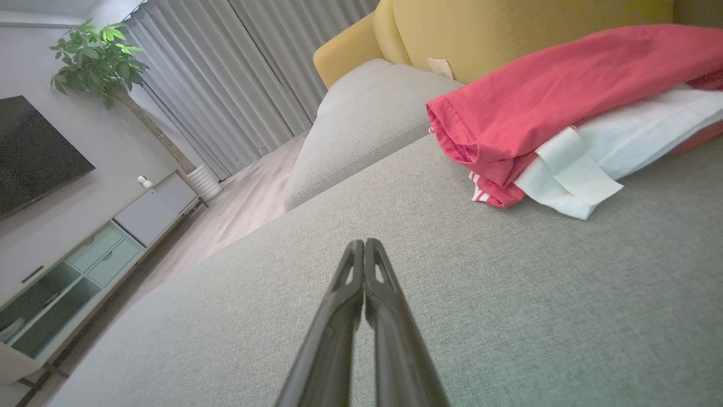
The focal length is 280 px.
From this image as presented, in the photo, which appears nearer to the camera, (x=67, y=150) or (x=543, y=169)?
(x=543, y=169)

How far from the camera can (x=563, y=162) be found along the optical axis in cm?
18.7

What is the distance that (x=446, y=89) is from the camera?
26.16 inches

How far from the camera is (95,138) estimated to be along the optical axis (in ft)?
8.385

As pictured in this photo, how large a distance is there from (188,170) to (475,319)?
3.836 metres

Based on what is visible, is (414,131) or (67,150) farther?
(67,150)

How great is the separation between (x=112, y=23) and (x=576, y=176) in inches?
186.33

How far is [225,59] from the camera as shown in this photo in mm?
3294

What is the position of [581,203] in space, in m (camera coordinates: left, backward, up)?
(-0.143, -0.178, 0.015)

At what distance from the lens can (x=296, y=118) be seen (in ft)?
12.129

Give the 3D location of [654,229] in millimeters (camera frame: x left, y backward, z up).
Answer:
(-168, -152, -2)

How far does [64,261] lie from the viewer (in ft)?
5.501

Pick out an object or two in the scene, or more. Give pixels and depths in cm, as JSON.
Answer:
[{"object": "red garment", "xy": [565, 107], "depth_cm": 18.9}, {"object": "TV cabinet", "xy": [68, 265], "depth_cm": 169.0}]

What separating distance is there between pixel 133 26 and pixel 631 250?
469.5 cm

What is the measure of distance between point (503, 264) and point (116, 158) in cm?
360.8

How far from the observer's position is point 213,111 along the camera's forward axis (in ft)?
11.820

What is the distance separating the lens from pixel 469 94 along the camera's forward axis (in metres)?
0.250

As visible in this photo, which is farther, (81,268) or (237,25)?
(237,25)
